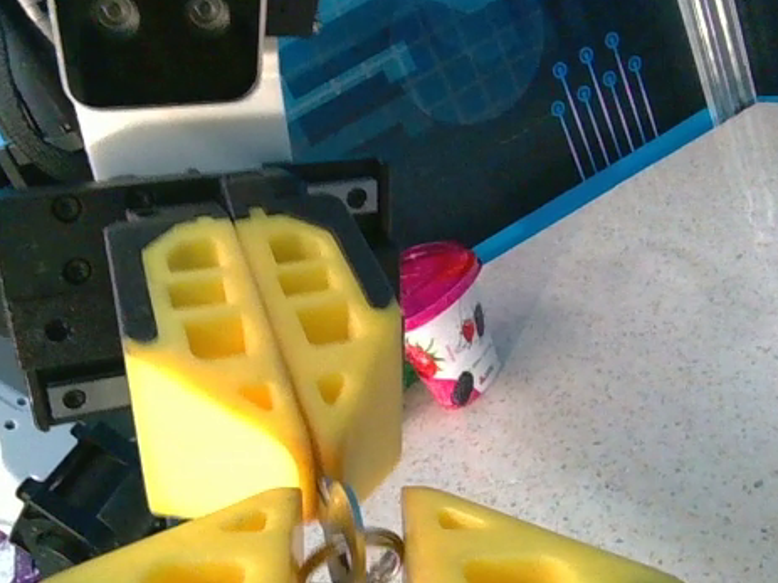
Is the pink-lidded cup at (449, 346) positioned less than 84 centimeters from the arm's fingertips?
yep
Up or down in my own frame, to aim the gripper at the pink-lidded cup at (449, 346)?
down
